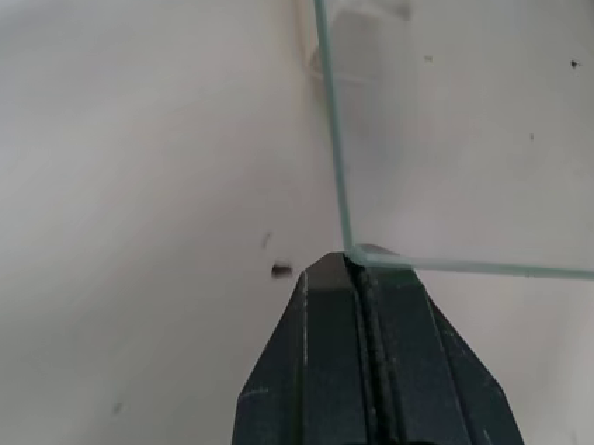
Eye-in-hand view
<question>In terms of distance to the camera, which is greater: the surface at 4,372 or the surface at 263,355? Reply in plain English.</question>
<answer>Out of the surface at 4,372 and the surface at 263,355, the one further from the camera is the surface at 4,372.</answer>
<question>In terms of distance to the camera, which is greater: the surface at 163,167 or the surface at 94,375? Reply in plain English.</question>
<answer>Out of the surface at 163,167 and the surface at 94,375, the one further from the camera is the surface at 163,167.</answer>
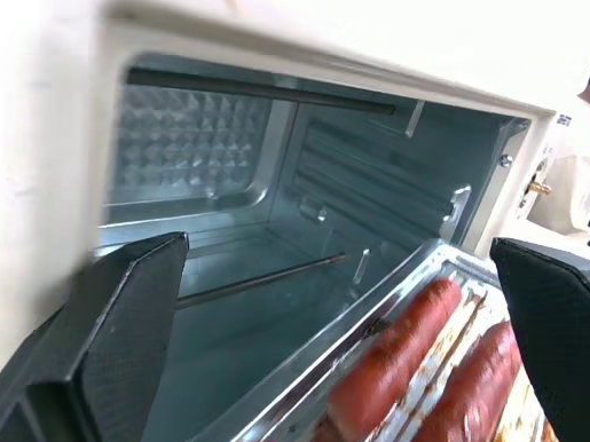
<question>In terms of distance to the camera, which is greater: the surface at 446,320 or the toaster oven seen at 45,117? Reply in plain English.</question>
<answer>Out of the surface at 446,320 and the toaster oven seen at 45,117, the one further from the camera is the surface at 446,320.</answer>
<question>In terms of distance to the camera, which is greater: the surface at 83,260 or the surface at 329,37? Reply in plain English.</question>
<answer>Out of the surface at 83,260 and the surface at 329,37, the one further from the camera is the surface at 329,37.</answer>
